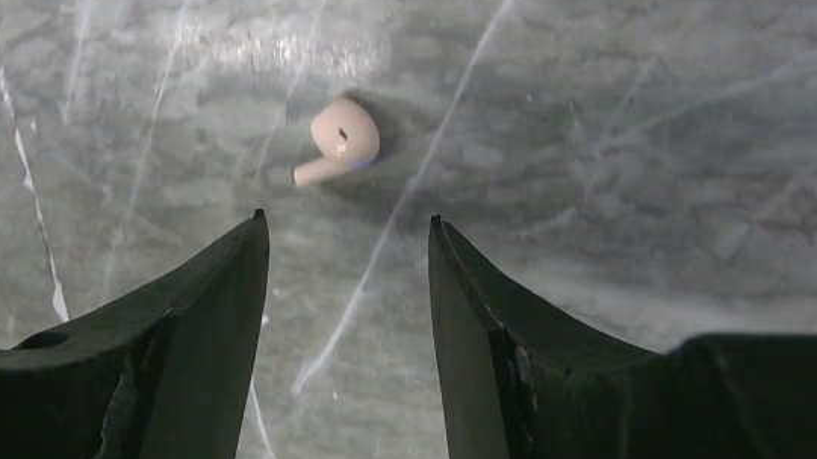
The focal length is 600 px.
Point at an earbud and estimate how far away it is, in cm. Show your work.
Location: (345, 132)
Opposite edges: (321, 112), (341, 173)
Span in pixels = √((341 − 321)² + (173 − 112)²) = 64 px
Actual span ≈ 1.7 cm
Distance from the camera = focal length × actual span / span in pixels = 600 × 1.7 / 64 = 15.9 cm
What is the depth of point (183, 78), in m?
0.167
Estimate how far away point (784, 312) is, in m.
0.143
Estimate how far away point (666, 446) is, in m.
0.037
